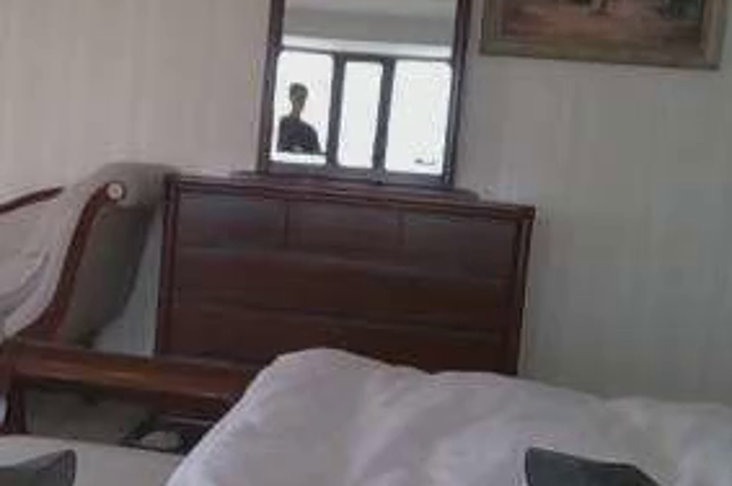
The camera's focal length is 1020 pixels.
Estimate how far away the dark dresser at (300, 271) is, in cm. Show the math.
Actual size: about 111.5 cm
Edges: (164, 262), (523, 286)
Size in the image = sqrt((523 - 164)^2 + (286 - 262)^2) = 360 px
Distance = focal length * actual size / size in the image = 1020 * 111.5 / 360 = 315.9 cm
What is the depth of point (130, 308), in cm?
363.6
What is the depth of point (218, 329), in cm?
323.2
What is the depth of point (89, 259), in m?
3.098
